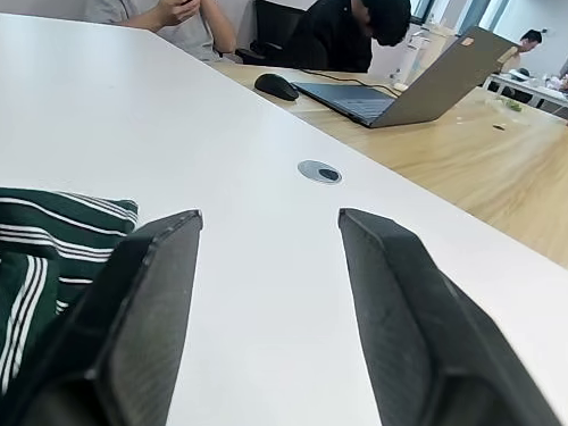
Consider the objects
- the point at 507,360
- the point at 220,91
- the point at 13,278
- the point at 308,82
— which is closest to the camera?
the point at 507,360

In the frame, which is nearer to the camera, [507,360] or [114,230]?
[507,360]

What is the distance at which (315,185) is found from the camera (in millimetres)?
382

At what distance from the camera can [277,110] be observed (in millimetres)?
559

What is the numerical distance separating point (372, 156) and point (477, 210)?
15.7 cm

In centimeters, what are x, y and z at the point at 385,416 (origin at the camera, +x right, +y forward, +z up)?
(2.0, 7.0, -4.0)

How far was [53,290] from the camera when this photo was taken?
158 millimetres

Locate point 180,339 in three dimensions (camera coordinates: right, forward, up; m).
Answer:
(-0.025, 0.082, -0.030)

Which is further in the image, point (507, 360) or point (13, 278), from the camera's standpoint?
point (13, 278)

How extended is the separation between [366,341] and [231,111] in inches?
18.68

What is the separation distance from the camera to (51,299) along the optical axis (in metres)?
0.154

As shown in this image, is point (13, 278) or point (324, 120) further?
point (324, 120)

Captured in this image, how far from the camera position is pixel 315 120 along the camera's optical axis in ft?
2.021

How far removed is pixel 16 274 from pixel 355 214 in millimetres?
159

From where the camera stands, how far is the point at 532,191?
0.544 m

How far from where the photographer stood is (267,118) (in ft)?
1.711

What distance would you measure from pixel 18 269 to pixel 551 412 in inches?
7.64

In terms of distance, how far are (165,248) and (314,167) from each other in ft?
1.176

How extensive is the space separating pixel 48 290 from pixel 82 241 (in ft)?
0.122

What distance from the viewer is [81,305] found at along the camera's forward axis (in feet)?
0.189

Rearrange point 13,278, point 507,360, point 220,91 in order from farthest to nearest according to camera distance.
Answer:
point 220,91, point 13,278, point 507,360

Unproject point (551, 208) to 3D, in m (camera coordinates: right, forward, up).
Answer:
(0.372, 0.508, 0.006)

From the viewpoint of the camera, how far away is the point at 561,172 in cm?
69.6
